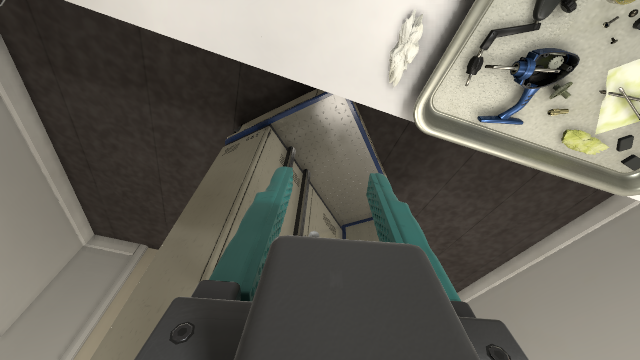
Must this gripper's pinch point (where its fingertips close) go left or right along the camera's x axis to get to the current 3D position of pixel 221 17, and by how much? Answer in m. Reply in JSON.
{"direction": "left", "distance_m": 0.122}

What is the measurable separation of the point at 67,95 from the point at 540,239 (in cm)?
287.8

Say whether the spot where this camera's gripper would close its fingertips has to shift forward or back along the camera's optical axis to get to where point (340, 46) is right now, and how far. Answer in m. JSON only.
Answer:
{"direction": "forward", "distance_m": 0.134}

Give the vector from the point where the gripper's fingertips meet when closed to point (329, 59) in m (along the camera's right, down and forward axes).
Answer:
(0.005, -0.154, 0.144)

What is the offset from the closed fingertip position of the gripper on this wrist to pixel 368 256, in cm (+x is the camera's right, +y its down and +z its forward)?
(0.2, 1.3, -12.3)

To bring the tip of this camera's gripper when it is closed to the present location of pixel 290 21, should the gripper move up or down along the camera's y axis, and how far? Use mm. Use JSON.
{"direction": "up", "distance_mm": 186}

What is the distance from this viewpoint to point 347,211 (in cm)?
136.9

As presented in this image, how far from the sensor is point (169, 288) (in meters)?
0.542

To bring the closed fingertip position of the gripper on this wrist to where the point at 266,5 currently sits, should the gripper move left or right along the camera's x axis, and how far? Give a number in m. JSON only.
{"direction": "left", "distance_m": 0.067}

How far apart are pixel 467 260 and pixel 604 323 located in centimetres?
71.5

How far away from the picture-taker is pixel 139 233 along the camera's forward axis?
1.886m

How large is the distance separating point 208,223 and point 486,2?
69.3 centimetres

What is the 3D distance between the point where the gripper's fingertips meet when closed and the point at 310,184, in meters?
1.057

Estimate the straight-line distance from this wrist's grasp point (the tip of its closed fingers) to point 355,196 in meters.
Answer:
1.139

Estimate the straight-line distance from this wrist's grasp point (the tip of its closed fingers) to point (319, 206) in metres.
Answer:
1.055

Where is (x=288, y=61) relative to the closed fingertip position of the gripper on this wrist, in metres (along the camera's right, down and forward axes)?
(-0.047, -0.153, 0.148)

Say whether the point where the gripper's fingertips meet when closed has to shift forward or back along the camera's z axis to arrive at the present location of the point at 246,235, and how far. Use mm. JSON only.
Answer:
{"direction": "back", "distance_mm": 71}

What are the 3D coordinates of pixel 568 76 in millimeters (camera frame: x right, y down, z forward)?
(311, -130, 309)

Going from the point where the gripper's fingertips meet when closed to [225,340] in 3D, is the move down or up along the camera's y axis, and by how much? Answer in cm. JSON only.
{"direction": "down", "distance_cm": 3.3}

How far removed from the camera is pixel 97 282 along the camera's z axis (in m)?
1.723
